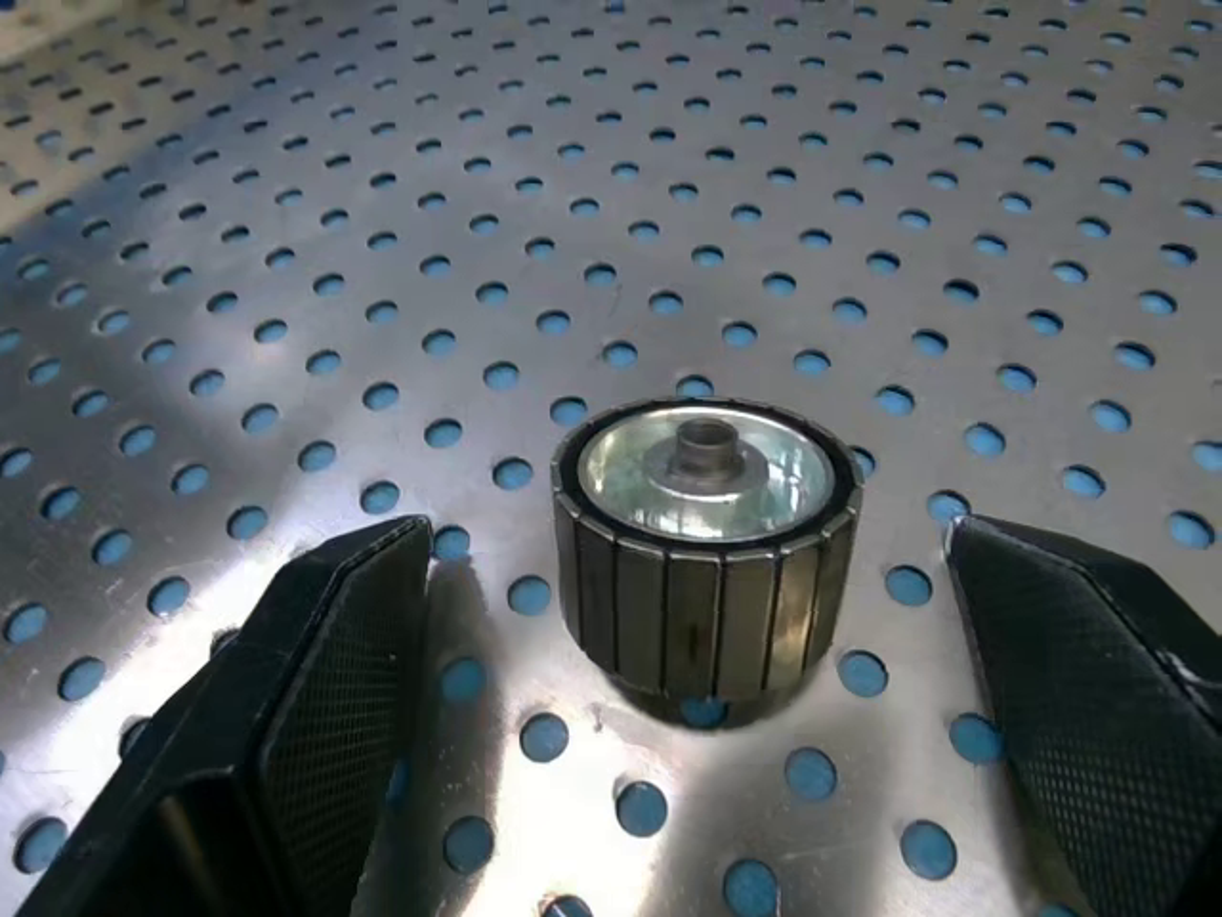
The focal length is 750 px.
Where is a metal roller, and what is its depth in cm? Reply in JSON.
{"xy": [707, 511], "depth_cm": 8.7}
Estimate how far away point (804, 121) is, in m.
0.175
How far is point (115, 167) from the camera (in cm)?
18.6
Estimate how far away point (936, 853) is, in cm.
8.6
